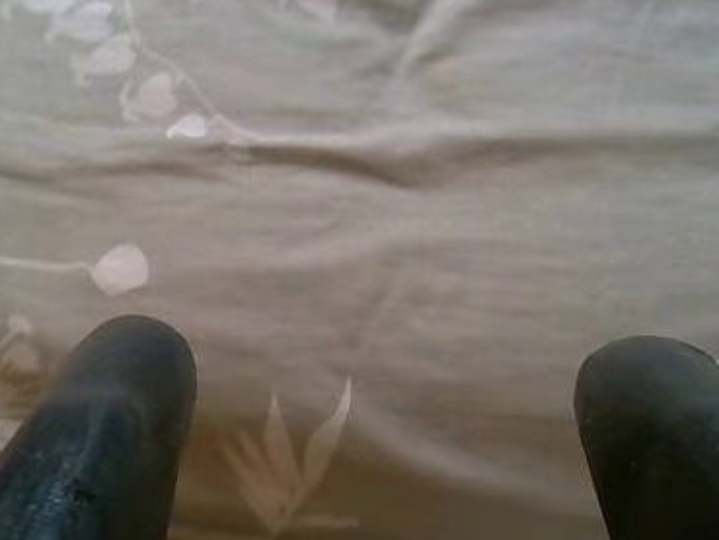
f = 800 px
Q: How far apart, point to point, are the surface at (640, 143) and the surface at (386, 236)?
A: roughly 11 cm
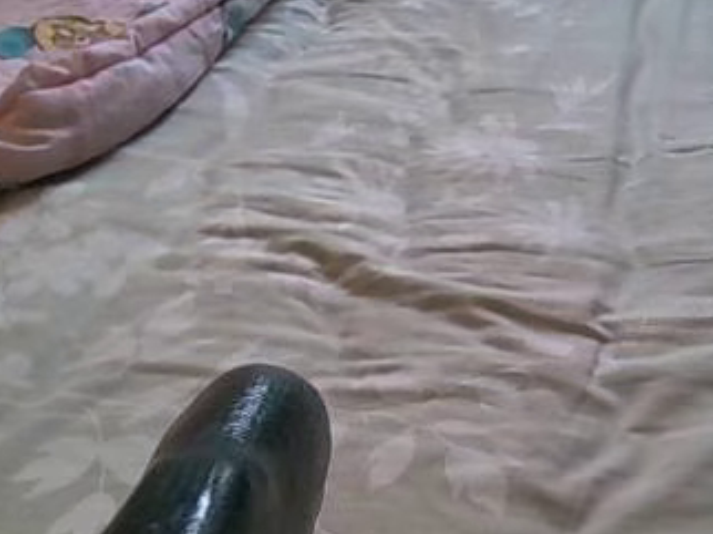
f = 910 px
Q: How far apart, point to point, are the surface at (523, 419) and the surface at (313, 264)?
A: roughly 17 cm
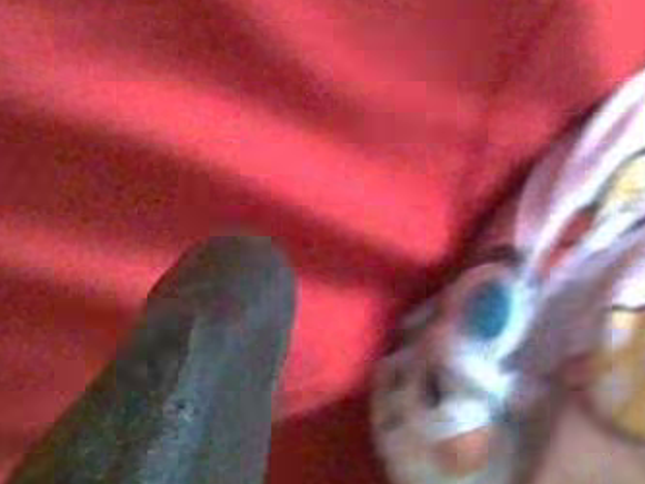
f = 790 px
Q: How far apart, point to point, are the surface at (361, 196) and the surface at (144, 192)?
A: roughly 9 cm
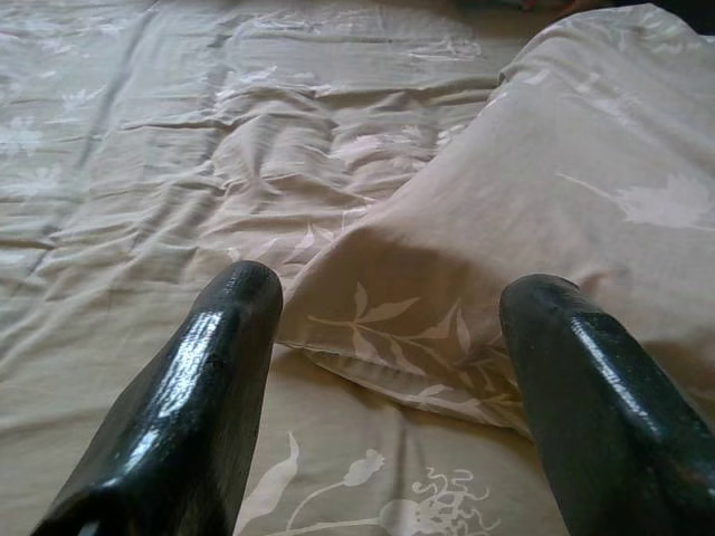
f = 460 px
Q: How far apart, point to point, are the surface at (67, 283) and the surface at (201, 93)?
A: roughly 35 cm
